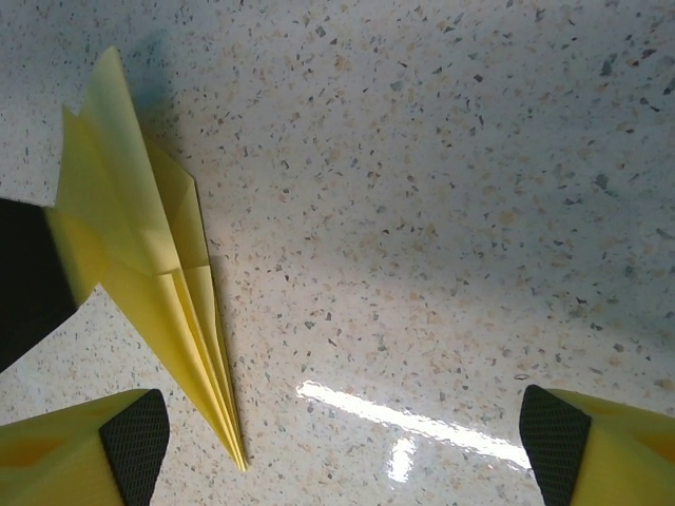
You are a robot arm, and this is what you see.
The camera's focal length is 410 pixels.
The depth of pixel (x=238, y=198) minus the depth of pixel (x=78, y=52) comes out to -5.2 cm.
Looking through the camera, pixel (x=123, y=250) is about 20.7 cm away.
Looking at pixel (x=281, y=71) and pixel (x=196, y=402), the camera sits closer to pixel (x=281, y=71).
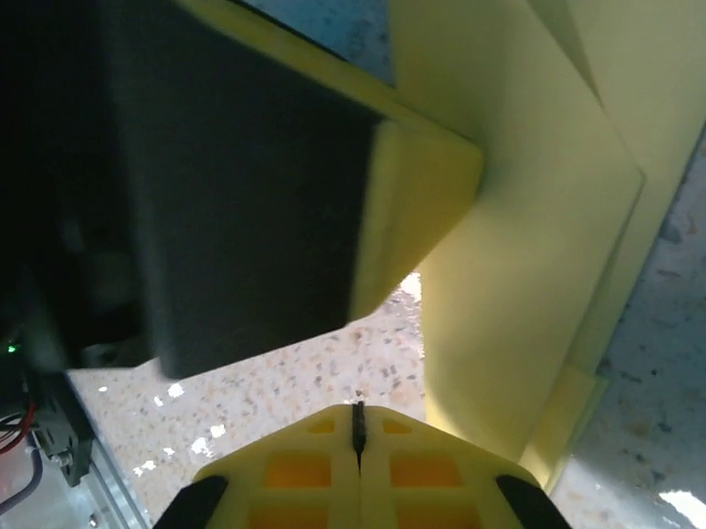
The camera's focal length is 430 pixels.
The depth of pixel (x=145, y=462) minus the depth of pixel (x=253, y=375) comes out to 8.4 cm.
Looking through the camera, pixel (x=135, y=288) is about 7.3 cm away.
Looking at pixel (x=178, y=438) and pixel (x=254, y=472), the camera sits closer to pixel (x=254, y=472).
